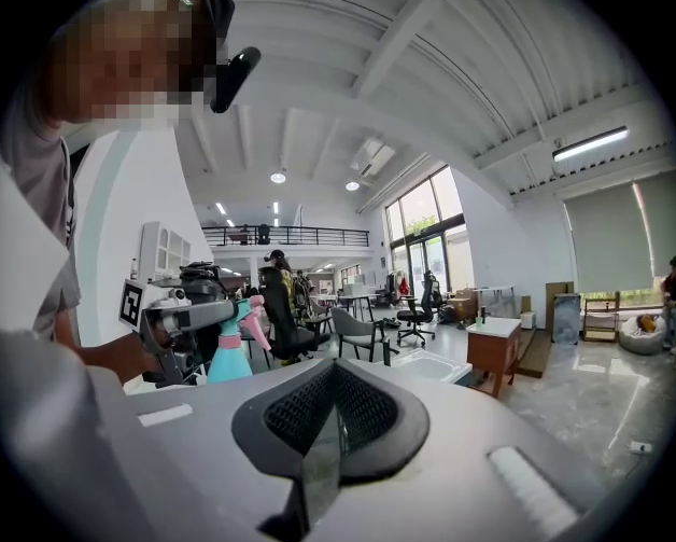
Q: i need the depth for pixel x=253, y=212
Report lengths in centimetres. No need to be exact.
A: The depth is 782 cm.
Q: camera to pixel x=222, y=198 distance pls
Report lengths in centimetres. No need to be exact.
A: Roughly 594 cm from the viewpoint.
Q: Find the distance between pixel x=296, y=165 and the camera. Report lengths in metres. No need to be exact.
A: Its depth is about 6.13 m.
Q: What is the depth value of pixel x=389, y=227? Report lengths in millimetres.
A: That's 6973 mm.
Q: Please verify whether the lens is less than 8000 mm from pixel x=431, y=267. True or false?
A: True.
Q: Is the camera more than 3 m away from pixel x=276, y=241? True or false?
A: True.
